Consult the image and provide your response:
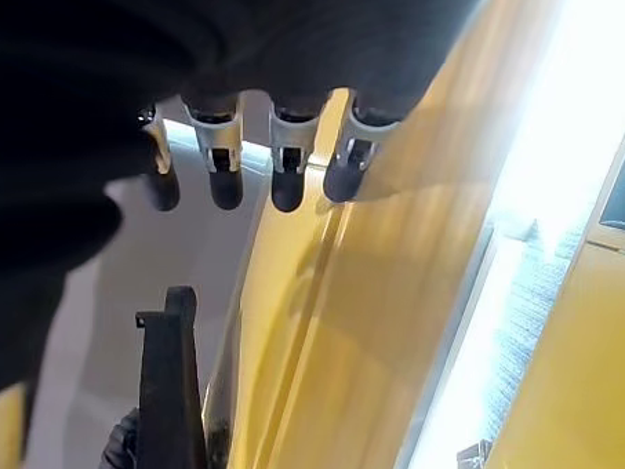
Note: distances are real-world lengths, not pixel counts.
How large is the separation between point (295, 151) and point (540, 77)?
7.6 cm

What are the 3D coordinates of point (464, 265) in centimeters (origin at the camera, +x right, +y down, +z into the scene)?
(4.9, 1.0, 15.2)

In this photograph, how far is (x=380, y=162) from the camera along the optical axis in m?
0.150

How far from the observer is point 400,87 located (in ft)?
0.310

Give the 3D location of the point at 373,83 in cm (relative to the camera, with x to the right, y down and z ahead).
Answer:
(1.2, -3.1, 9.3)

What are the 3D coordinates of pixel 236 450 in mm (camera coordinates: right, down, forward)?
(-30, 86, 170)

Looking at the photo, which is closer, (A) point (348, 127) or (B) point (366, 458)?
(A) point (348, 127)

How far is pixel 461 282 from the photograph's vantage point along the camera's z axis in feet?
0.510

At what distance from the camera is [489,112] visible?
0.144 m

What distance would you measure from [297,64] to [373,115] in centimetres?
3.1

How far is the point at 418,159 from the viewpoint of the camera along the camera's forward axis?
14.8 cm

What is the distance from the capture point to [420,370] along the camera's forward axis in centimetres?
19.2

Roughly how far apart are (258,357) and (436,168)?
0.099 metres

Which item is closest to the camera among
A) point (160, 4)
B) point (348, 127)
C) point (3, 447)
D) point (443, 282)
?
point (160, 4)

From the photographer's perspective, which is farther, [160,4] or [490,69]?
[490,69]

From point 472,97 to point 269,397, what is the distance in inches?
5.08

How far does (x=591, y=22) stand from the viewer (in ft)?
0.754

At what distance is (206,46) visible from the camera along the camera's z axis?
6.5cm

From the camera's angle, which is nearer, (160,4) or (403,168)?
(160,4)

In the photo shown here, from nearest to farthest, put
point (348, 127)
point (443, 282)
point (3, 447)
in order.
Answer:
point (3, 447)
point (348, 127)
point (443, 282)

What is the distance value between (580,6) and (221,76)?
0.582ft

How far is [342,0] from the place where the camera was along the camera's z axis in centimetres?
7.0

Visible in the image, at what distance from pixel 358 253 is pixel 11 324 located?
111mm
